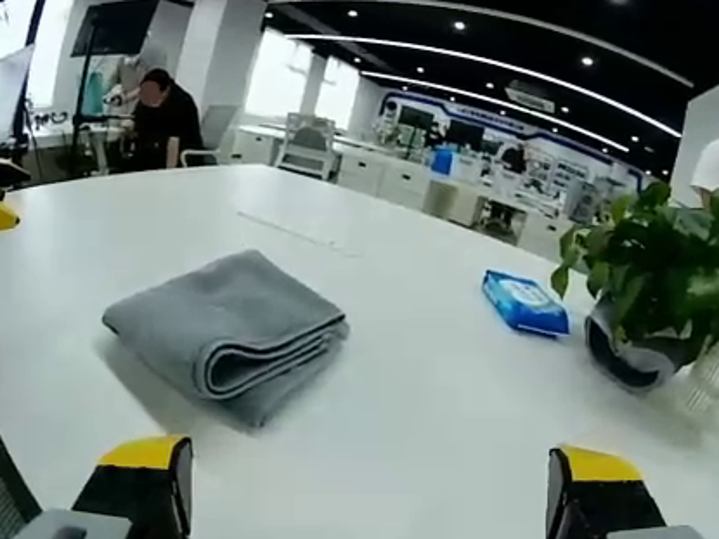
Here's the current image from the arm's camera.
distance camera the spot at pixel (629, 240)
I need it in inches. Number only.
16.9
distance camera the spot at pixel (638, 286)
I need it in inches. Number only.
14.3
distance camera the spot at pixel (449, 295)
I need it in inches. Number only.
22.6
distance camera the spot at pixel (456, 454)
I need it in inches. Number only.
10.2
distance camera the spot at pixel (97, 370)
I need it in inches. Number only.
9.5
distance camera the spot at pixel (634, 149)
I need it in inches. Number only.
182.9
